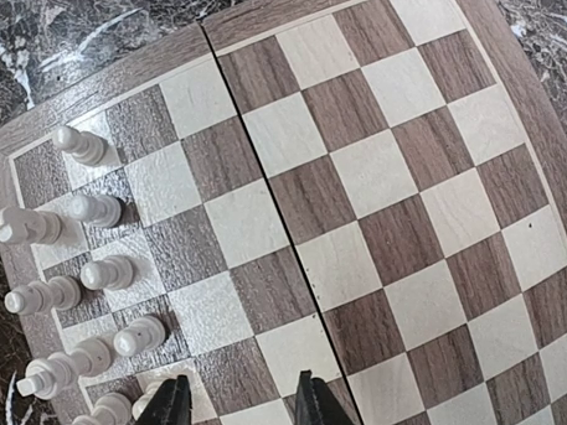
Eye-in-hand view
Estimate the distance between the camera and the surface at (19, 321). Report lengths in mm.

Somewhere near 209 millimeters.

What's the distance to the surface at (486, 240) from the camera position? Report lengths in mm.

Approximately 174 millimeters.

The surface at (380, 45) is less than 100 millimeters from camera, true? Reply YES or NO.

NO

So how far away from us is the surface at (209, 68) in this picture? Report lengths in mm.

185 millimeters, roughly.

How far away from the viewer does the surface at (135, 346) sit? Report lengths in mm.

I'd estimate 153 millimeters.

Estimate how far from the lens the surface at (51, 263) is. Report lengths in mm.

It's roughly 184 millimeters from the lens.

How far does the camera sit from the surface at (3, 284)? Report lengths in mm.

Around 211 millimeters.

